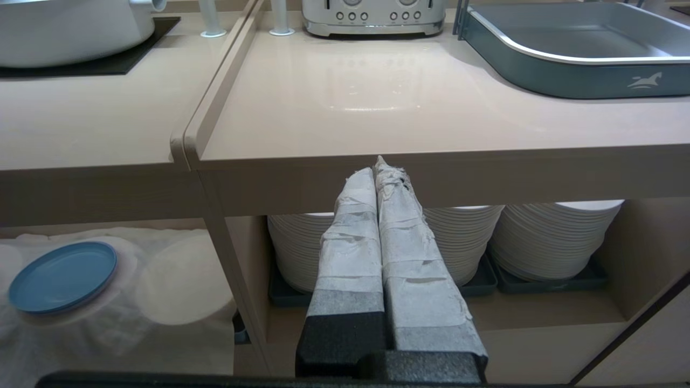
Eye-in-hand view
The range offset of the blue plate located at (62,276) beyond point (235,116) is 11.6 inches.
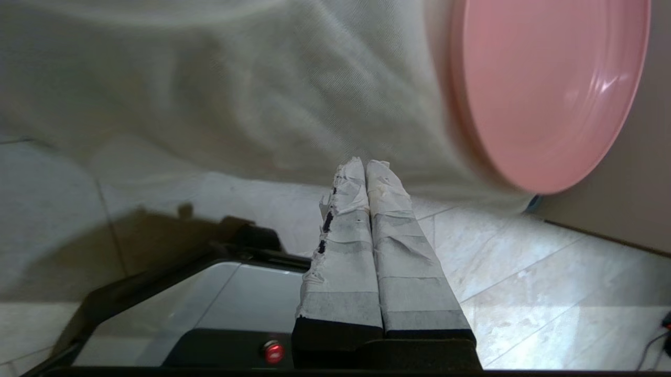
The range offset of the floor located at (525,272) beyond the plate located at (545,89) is 38.2 inches.
